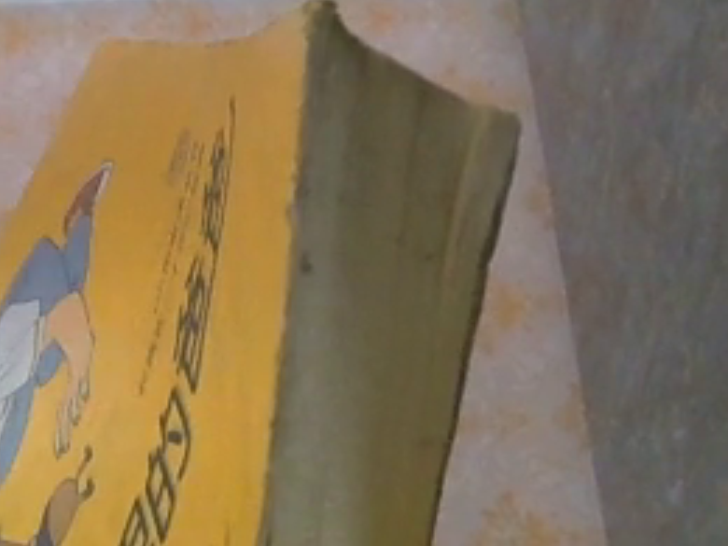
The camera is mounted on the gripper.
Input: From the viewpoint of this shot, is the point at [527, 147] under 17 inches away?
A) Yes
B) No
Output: B
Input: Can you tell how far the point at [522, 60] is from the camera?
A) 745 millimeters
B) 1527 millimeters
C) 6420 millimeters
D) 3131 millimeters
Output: A
